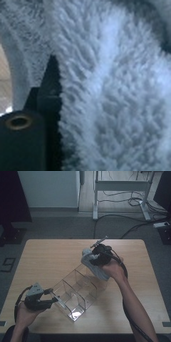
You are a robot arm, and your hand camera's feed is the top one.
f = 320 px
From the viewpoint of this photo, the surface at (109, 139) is 70 mm away.
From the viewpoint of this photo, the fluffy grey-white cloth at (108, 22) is 77 mm away.
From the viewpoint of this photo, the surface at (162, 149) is 67 mm away.
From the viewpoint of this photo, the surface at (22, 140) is 69 mm away.
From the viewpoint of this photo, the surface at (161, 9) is 76 mm away.
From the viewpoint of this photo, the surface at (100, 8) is 78 mm away.
